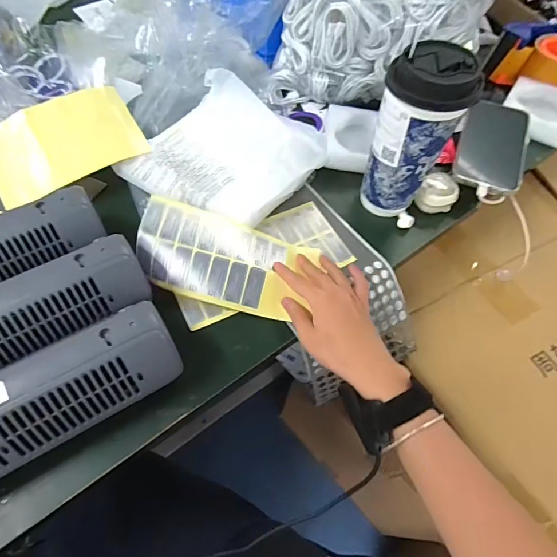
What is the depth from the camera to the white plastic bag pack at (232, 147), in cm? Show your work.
Edges: (113, 169), (325, 139)
Physical size across the view: about 27.7 cm
Apparent size = sqrt((325 - 113)^2 + (169 - 139)^2) = 214 px
Focal length: about 390 px
Depth = focal length * physical size / apparent size = 390 * 27.7 / 214 = 50.5 cm
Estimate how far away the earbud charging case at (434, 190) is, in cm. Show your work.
Edges: (416, 193), (459, 193)
Physical size across the view: about 5.5 cm
Apparent size = 459 - 416 = 43 px
Depth = focal length * physical size / apparent size = 390 * 5.5 / 43 = 49.9 cm
